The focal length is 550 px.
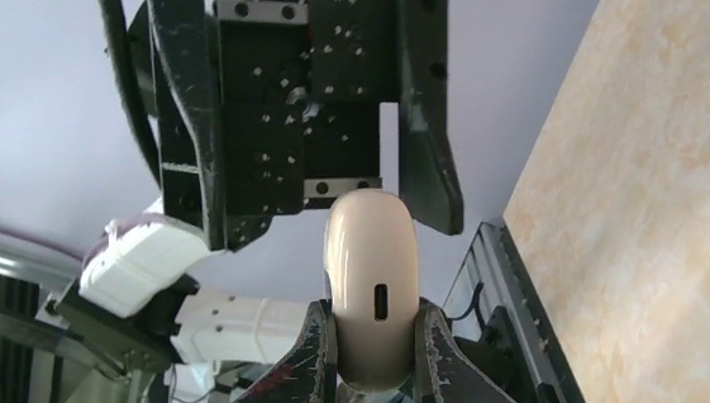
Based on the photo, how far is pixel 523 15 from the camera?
69.6 cm

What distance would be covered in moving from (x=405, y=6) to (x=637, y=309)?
275 mm

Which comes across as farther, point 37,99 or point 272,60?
point 37,99

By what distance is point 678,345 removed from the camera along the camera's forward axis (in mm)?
319

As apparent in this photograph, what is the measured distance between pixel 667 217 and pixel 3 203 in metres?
0.874

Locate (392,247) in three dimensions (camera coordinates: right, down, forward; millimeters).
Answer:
(9, 11, 128)

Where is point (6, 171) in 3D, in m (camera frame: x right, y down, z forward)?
(-0.494, -0.041, 0.822)

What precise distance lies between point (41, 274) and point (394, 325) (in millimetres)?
868

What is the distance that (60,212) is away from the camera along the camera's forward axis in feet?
2.755

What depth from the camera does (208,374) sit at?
2.513 ft

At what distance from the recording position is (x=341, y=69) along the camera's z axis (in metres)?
0.254

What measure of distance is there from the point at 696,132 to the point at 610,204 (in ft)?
0.340

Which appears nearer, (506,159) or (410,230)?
(410,230)

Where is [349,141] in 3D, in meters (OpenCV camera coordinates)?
(-0.002, -0.029, 0.272)

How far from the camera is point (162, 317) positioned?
1.745 feet

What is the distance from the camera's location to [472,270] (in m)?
0.779

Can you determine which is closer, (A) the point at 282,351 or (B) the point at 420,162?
(B) the point at 420,162

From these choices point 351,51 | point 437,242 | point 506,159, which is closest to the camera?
point 351,51

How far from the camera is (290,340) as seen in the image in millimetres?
513

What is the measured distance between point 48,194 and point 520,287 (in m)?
0.679

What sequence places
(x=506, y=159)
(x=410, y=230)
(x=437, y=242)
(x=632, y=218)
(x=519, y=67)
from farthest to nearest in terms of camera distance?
(x=437, y=242) → (x=506, y=159) → (x=519, y=67) → (x=632, y=218) → (x=410, y=230)

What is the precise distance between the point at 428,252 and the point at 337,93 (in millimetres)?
608

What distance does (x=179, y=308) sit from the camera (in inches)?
21.41
